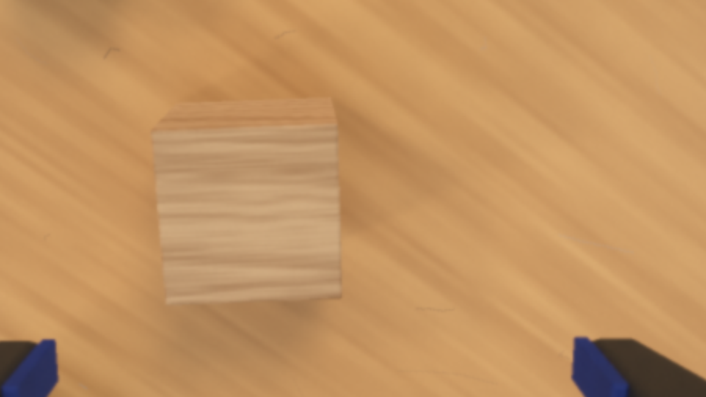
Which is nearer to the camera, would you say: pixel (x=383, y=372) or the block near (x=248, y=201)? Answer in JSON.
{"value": "block near (x=248, y=201)"}
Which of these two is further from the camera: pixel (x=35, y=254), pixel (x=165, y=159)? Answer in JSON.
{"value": "pixel (x=35, y=254)"}
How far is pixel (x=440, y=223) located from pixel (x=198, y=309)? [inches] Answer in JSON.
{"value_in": 2.3}
